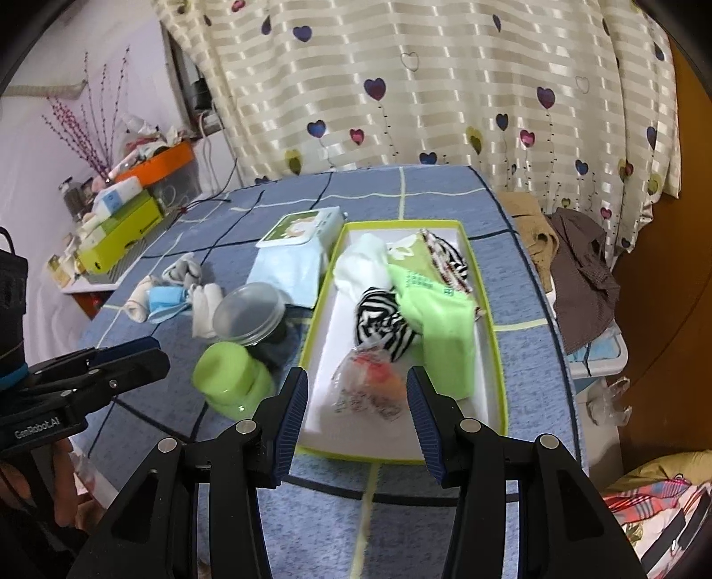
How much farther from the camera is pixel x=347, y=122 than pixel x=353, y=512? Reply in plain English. The distance from the camera to pixel x=347, y=122 minus the distance to pixel x=353, y=512 comes out to 43.5 centimeters.
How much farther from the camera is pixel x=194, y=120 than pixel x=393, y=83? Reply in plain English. The distance from the camera to pixel x=194, y=120 minus the distance to pixel x=393, y=83 comes out to 14.7 centimeters.
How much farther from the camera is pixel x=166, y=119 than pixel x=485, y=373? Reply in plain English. The distance from the camera to pixel x=166, y=119 minus the distance to pixel x=485, y=373 comes out to 41.8 centimeters.
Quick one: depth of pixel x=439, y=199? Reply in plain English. The camera sees pixel x=439, y=199 at a depth of 44.3 centimeters.
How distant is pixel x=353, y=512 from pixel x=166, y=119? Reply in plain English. The distance separating pixel x=166, y=119 and pixel x=353, y=512 is roughly 112.5 centimeters.
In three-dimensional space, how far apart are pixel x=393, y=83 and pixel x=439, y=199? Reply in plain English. The 3D distance between pixel x=393, y=83 and pixel x=439, y=199 comes to 35.3 centimeters.
